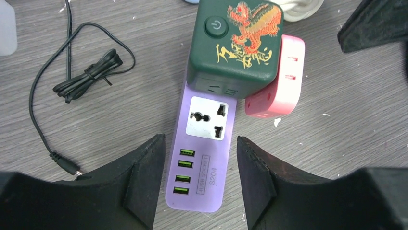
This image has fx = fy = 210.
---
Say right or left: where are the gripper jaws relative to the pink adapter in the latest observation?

Left

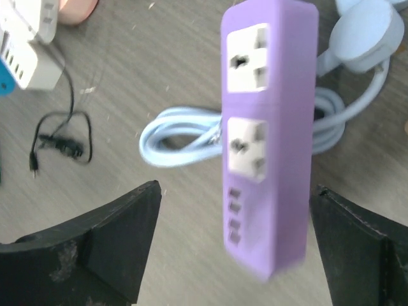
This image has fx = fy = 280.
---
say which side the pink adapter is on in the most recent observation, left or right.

Left

